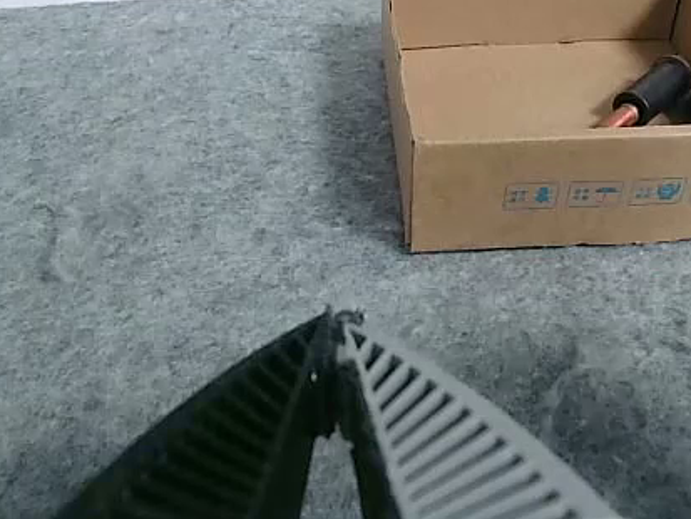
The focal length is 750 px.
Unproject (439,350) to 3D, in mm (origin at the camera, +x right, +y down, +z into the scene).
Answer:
(31, 30, 249)

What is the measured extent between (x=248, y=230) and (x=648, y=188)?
0.148 meters

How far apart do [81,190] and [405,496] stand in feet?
0.856

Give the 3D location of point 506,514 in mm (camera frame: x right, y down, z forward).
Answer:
(18, 28, 85)

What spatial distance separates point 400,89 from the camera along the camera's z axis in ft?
0.913

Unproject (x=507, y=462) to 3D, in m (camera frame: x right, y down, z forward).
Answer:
(0.020, 0.025, 0.093)

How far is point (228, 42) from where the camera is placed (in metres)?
0.396

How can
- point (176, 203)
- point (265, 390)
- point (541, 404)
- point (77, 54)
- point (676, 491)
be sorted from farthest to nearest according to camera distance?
1. point (77, 54)
2. point (176, 203)
3. point (541, 404)
4. point (676, 491)
5. point (265, 390)

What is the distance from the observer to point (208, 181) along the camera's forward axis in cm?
31.6

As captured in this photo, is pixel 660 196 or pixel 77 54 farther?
pixel 77 54

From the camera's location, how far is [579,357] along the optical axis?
0.799ft

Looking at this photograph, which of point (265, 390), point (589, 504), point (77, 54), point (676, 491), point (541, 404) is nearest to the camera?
point (589, 504)

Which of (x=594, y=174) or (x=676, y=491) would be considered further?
(x=594, y=174)

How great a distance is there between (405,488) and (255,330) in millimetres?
172

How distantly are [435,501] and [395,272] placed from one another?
0.617 ft

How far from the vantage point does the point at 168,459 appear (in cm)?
9.6

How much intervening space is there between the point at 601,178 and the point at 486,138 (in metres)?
0.045

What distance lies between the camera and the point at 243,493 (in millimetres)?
92

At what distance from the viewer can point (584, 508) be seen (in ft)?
0.275

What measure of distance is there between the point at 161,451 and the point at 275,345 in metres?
0.028

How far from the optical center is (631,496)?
21.1 centimetres

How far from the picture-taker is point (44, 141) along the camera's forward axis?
0.342 metres

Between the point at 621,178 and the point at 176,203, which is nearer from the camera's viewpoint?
the point at 621,178
